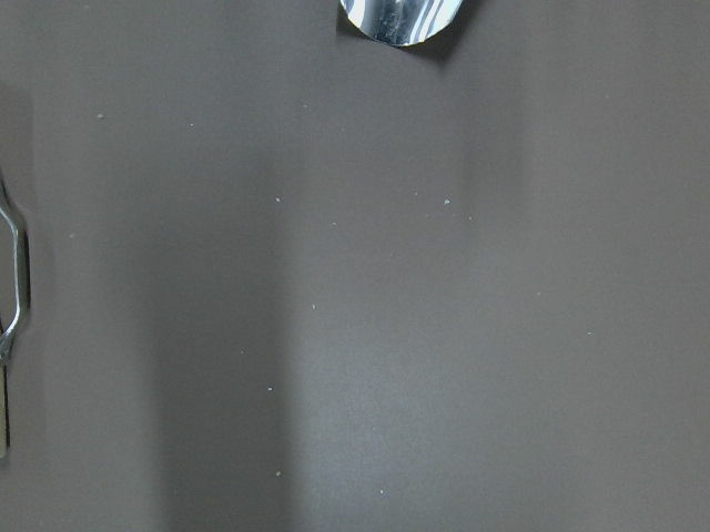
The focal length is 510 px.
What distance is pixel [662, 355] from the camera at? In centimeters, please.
About 31.9 cm
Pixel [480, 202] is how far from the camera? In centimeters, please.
About 31.2 cm
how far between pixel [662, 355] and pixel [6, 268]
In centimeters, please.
About 41.2 cm
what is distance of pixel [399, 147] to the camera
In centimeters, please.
About 30.9 cm
